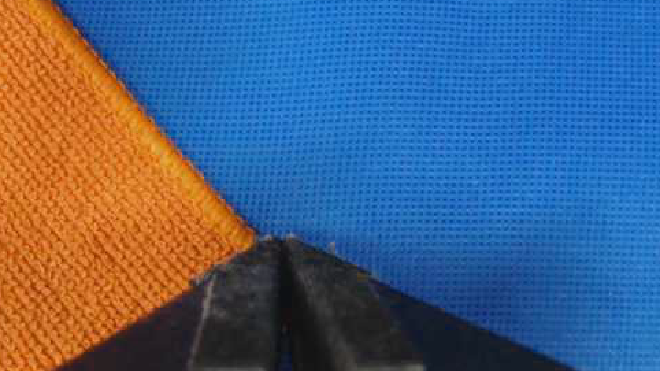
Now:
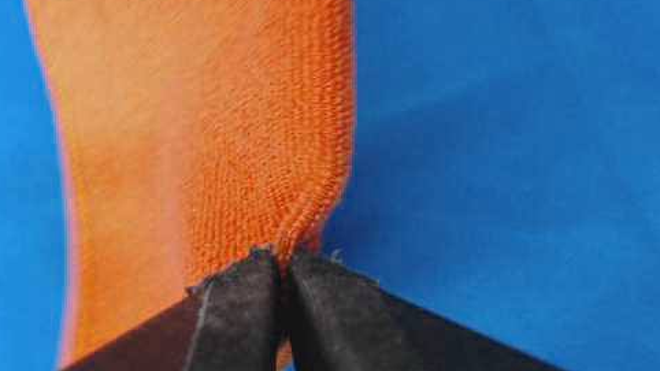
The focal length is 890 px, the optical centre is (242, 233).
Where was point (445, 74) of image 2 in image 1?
out of view
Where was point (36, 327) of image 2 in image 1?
out of view
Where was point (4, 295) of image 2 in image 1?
out of view
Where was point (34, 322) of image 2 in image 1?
out of view
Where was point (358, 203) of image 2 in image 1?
out of view
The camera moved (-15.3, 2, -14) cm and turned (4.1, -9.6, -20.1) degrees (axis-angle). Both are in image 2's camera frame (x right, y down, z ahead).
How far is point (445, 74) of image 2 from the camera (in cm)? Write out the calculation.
Same point in image 1: out of view, so can't triangulate
Depth ≈ 33.6 cm
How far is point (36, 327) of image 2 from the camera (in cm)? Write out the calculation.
Same point in image 1: out of view, so can't triangulate
Depth ≈ 32.0 cm
